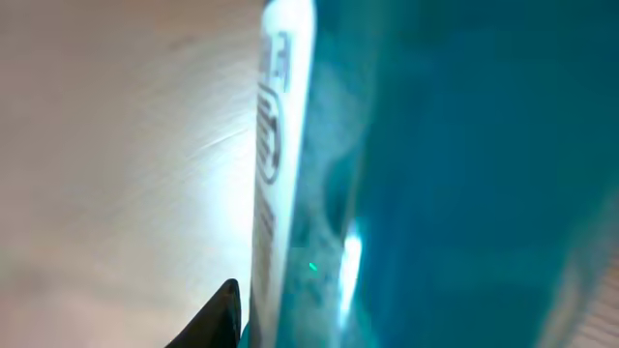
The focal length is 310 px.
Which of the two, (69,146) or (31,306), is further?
(31,306)

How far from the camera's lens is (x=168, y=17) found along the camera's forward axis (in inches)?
3.52

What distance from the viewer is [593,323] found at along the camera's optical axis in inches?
4.39

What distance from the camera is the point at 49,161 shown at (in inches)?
5.23

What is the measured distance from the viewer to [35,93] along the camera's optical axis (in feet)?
0.380

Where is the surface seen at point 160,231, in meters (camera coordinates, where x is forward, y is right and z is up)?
(0.138, -0.065, -0.026)

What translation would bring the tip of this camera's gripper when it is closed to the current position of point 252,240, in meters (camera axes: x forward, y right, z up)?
(0.032, -0.021, 0.008)

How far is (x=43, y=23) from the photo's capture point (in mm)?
100

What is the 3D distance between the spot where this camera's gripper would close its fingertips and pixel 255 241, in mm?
38

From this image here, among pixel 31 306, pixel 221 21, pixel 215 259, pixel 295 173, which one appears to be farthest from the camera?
pixel 31 306

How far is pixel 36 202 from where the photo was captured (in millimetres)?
149

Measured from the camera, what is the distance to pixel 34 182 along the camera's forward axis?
0.142 m

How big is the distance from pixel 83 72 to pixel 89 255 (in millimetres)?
100

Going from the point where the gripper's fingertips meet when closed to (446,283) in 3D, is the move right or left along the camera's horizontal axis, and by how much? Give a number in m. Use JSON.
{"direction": "right", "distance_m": 0.052}

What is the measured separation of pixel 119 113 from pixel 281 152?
0.060 metres

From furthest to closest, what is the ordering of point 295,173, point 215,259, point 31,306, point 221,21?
1. point 31,306
2. point 215,259
3. point 295,173
4. point 221,21

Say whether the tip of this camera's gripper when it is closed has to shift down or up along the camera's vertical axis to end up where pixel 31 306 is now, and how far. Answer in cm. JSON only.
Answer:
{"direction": "down", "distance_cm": 4.8}

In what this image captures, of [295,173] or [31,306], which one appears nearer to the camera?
[295,173]

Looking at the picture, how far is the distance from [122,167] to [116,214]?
1.11 inches

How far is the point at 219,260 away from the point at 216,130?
0.207ft

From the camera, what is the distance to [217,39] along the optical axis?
0.293 ft

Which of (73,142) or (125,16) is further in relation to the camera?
(73,142)

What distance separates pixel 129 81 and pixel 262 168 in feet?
0.173

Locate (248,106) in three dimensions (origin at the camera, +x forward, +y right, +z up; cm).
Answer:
(9.8, -1.8, 2.1)

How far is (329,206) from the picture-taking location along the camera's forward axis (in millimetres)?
112

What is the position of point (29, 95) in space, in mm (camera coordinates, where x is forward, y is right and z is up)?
(117, -104, 29)

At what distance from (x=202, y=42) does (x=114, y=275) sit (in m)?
0.136
